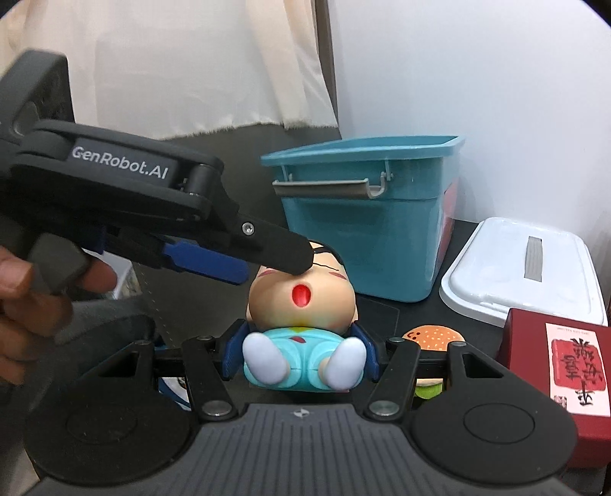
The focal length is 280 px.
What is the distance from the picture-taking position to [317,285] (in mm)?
119

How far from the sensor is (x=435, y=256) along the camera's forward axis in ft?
0.828

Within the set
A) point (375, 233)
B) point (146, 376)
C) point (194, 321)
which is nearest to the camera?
point (146, 376)

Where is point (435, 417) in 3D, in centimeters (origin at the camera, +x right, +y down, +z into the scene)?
(2.9, 3.5, 5.0)

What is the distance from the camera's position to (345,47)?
0.462 metres

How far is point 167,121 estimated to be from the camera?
255 millimetres

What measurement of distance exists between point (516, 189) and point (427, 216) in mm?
292

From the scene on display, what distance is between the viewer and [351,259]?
281 mm

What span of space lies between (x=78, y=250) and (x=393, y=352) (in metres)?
0.141

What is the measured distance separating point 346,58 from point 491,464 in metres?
0.636

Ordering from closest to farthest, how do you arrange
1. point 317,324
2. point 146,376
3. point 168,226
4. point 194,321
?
1. point 146,376
2. point 168,226
3. point 317,324
4. point 194,321

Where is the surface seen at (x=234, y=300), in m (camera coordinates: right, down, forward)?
(-0.079, 0.048, 0.322)

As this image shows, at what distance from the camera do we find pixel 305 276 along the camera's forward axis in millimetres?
120

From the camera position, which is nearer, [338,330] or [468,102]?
[338,330]

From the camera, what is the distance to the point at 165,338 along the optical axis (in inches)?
10.12

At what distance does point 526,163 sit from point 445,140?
5.80 inches

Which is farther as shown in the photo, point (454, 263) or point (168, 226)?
point (454, 263)

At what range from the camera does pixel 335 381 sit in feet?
0.308

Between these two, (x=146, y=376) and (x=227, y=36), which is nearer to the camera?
(x=146, y=376)

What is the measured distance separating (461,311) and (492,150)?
30.9 centimetres

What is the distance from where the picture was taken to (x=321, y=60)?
0.482 meters

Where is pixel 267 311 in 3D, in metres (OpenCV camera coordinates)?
(-0.015, 0.022, 0.120)

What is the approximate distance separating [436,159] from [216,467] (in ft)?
0.754
